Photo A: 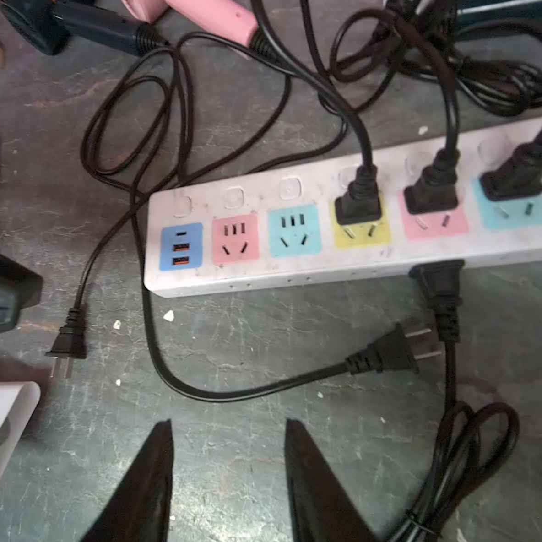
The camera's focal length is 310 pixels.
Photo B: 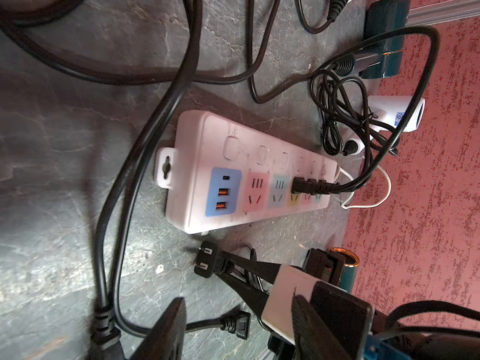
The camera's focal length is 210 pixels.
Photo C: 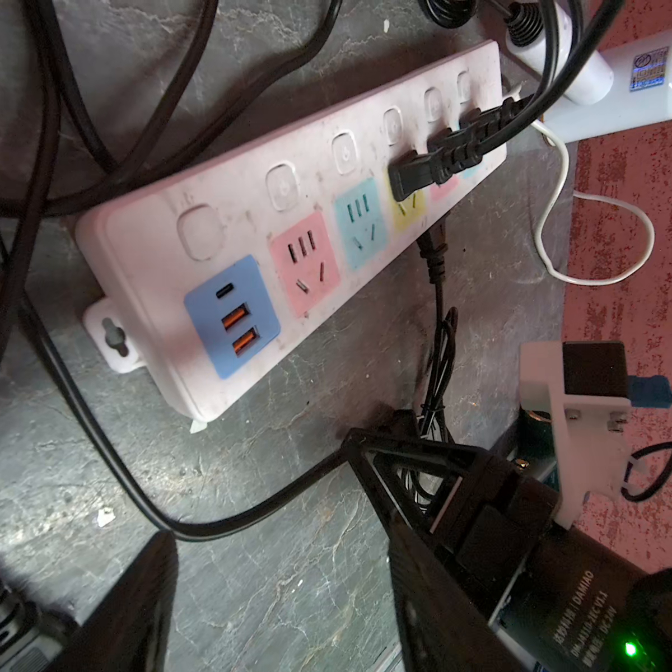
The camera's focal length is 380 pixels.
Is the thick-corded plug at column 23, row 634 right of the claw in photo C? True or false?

false

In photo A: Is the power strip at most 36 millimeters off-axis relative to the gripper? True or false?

true

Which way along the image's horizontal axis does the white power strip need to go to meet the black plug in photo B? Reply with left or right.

left

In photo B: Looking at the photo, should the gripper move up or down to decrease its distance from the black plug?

down

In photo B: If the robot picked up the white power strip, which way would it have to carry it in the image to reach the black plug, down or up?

down

